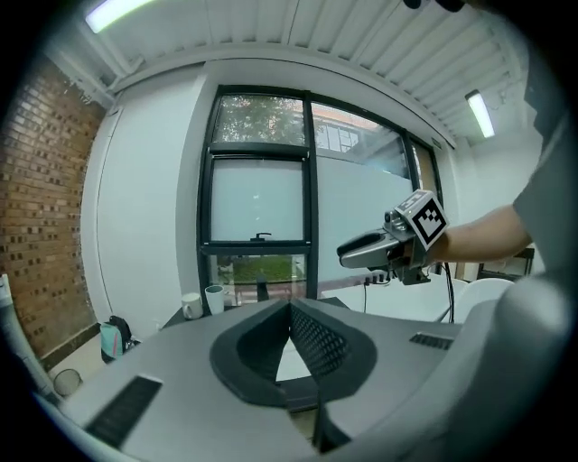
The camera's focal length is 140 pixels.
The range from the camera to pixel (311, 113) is 1.66 meters.
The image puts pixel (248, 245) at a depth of 1.41 meters.
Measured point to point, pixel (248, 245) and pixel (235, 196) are 0.61 meters apart.
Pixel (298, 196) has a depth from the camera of 1.65 meters.
